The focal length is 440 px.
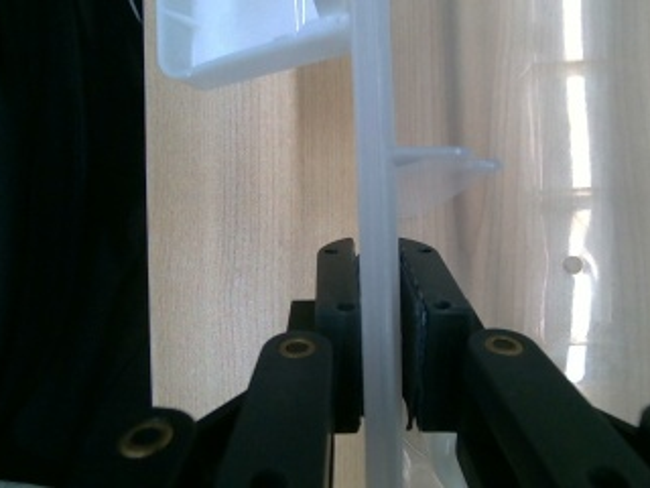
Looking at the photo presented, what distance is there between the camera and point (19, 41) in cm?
17.6

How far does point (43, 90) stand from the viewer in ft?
0.59

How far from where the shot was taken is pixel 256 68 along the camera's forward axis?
0.09 m

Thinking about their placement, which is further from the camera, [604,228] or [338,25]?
[604,228]

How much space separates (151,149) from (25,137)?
5.0 centimetres

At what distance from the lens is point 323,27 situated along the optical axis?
78 millimetres

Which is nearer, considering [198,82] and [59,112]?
[198,82]

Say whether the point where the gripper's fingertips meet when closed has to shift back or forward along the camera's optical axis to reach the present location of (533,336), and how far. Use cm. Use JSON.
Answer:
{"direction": "forward", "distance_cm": 4.6}

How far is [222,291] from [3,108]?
108 mm

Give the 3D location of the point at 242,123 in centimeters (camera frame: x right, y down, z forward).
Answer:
(-3.1, -4.6, 16.8)

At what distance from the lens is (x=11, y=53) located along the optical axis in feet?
0.57

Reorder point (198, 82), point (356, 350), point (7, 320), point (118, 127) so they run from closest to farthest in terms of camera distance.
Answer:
1. point (356, 350)
2. point (198, 82)
3. point (7, 320)
4. point (118, 127)

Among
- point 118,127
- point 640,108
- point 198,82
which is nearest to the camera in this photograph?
point 198,82

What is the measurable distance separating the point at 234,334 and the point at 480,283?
0.09 metres

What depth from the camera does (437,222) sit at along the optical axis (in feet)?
0.53

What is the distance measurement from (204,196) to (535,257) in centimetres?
12.5

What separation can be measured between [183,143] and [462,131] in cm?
10.5

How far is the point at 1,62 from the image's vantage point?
170 mm

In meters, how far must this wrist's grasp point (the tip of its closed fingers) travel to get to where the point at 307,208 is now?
0.06

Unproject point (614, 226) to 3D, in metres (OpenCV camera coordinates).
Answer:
(0.104, -0.006, 0.155)

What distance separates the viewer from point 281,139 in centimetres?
16.7

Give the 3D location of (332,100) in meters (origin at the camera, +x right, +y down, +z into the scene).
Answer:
(0.003, -0.054, 0.165)

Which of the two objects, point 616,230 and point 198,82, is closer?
point 198,82

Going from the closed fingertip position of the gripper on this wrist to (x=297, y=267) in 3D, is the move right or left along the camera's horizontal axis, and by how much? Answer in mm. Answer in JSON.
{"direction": "left", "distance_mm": 22}

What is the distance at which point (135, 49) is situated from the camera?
0.22 m

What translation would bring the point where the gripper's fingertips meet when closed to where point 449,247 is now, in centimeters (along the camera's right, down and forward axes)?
(3.4, -0.7, 4.9)
